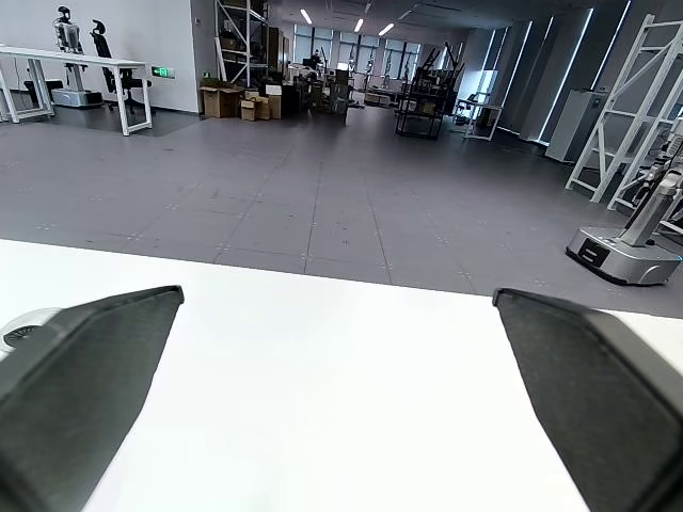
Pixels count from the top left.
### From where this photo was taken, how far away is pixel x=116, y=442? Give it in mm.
About 72 mm from the camera.

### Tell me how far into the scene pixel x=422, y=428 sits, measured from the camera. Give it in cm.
Close to 25.8 cm.

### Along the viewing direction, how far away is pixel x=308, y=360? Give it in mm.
The depth is 301 mm.

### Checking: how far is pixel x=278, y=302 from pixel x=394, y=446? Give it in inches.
Looks like 7.6 in.

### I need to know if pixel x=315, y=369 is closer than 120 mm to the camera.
No.

